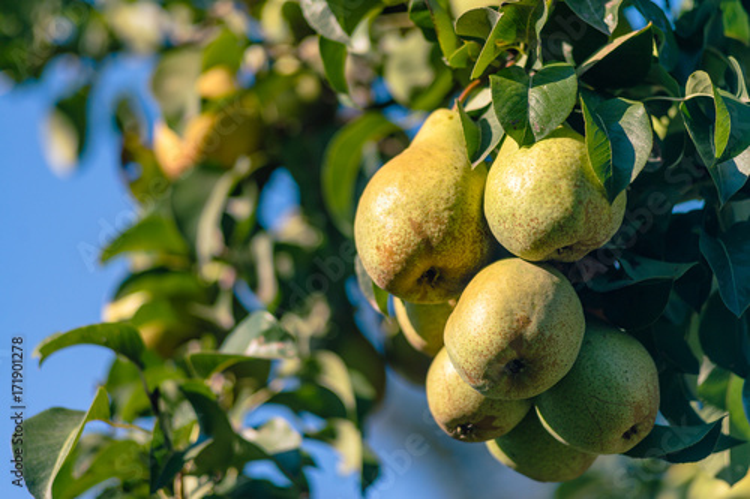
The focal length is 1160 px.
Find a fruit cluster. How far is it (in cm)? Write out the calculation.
Location: (507, 301)
Opposite edges: (423, 125), (588, 466)
Size in pixels = sqrt((588 - 423)**2 + (466 - 125)**2) = 379 px
True size ~ 17.4 cm
Distance from the camera = focal length * true size / size in pixels = 1160 * 17.4 / 379 = 53.3 cm
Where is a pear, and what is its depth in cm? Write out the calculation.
Location: (425, 216)
Opposite edges: (410, 300), (444, 110)
Size in pixels = sqrt((444 - 410)**2 + (300 - 110)**2) = 193 px
True size ~ 9.0 cm
Distance from the camera = focal length * true size / size in pixels = 1160 * 9.0 / 193 = 54.1 cm
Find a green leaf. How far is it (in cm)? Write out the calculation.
Location: (348, 165)
Opposite edges: (333, 221), (368, 113)
Size in pixels = sqrt((368 - 333)**2 + (221 - 113)**2) = 114 px
True size ~ 7.4 cm
Distance from the camera = focal length * true size / size in pixels = 1160 * 7.4 / 114 = 75.3 cm
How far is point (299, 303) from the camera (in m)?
0.828
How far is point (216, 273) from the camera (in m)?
0.845
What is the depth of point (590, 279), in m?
0.555
